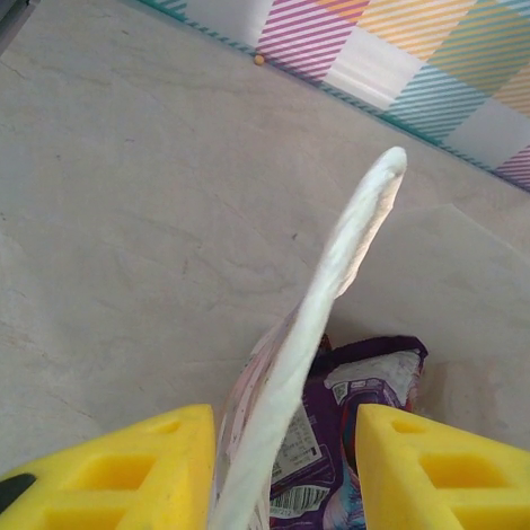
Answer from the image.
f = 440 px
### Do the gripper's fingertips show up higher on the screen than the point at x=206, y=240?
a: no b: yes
a: no

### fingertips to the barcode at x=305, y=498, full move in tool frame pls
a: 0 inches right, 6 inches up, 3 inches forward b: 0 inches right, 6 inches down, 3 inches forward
b: 0 inches right, 6 inches down, 3 inches forward

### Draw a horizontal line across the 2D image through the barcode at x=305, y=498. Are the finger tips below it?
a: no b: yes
a: no

